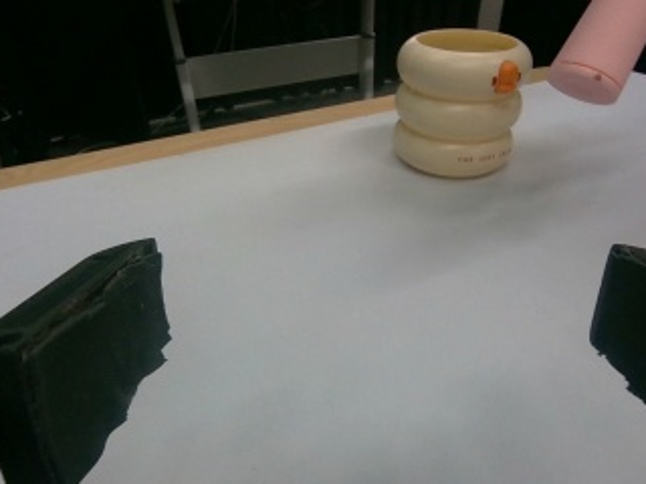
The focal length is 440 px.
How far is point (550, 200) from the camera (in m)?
0.330
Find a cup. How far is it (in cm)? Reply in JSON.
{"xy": [459, 99], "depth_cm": 31.9}
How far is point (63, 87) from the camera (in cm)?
154.7
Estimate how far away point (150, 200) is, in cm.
33.9
